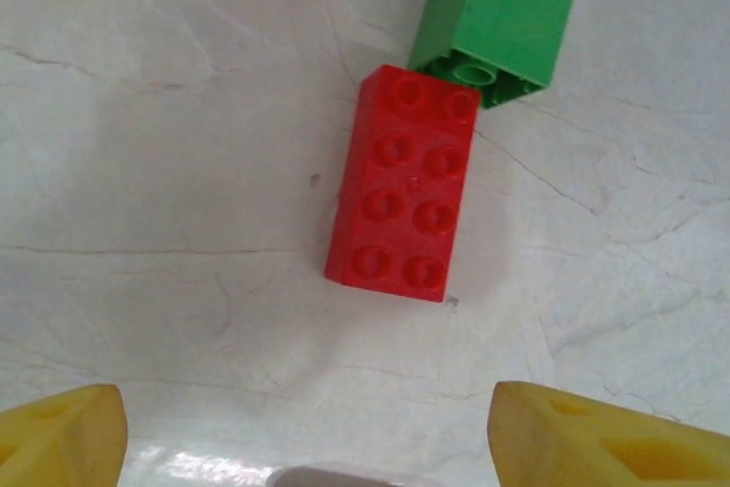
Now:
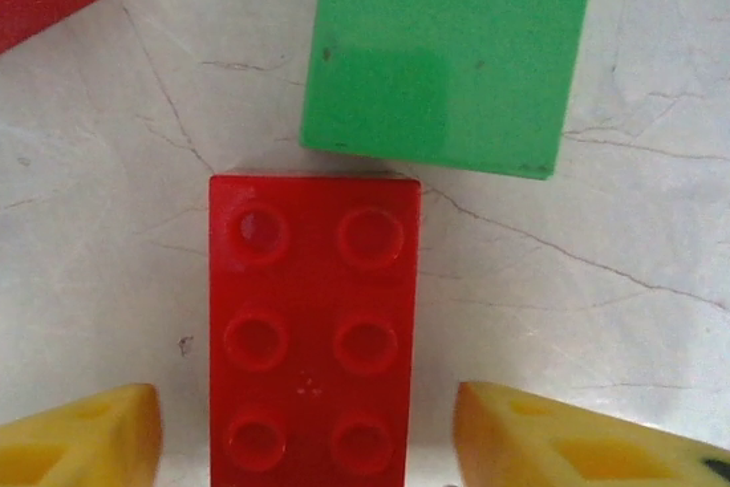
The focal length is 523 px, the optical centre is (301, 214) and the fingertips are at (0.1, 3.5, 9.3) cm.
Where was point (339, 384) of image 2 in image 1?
[433, 181]
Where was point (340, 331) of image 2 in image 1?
[440, 150]
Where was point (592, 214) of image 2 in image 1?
[539, 149]
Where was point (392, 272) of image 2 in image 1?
[467, 127]
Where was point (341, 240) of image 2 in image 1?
[448, 106]
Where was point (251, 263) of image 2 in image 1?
[404, 107]
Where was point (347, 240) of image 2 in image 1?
[450, 106]
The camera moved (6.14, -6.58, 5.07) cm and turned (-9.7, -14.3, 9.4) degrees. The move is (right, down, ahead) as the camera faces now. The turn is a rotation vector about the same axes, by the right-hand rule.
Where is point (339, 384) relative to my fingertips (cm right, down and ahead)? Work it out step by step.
In image 1: (433, 181)
Lens distortion: small
Corrected for the turn = (433, 181) rotated by (9.7, 14.3, -9.4) degrees = (575, 46)
Shift in y = 46 - 384 = -338 px
Pixels from centre = 46 - 214 = -168 px
Depth = (focal length * move down - pixels from centre * move ahead) / shift = (523 * (-6.58) - (-168) * 5.07) / (-338) = (-3441.34 - (-851.76)) / (-338) = -2589.58 / (-338) = 7.7 cm
Right of the camera = (x - centre x) * depth / focal length = (339 - 301) * 7.7 / 523 = 0.6 cm
Down from the camera = (y - centre y) * depth / focal length = (384 - 214) * 7.7 / 523 = 2.5 cm
From the fingertips = (right, down, depth) - fingertips = (0.6, 2.5, 7.7) - (0.1, 3.5, 9.3) = (0.5, -1.0, -1.6) cm
Between the fingers? maybe
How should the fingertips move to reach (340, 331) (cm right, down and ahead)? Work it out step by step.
In image 1: (440, 150)
Lens distortion: small
Corrected for the turn = (440, 150) rotated by (9.7, 14.3, -9.4) degrees = (580, 8)
Shift in y = 8 - 331 = -323 px
Pixels from centre = 8 - 214 = -206 px
Depth = (focal length * move down - pixels from centre * move ahead) / shift = (523 * (-6.58) - (-206) * 5.07) / (-323) = (-3441.34 - (-1044.42)) / (-323) = -2396.92 / (-323) = 7.4 cm
Right of the camera = (x - centre x) * depth / focal length = (340 - 301) * 7.4 / 523 = 0.6 cm
Down from the camera = (y - centre y) * depth / focal length = (331 - 214) * 7.4 / 523 = 1.7 cm
From the fingertips = (right, down, depth) - fingertips = (0.6, 1.7, 7.4) - (0.1, 3.5, 9.3) = (0.5, -1.8, -1.9) cm
Between the fingers? no
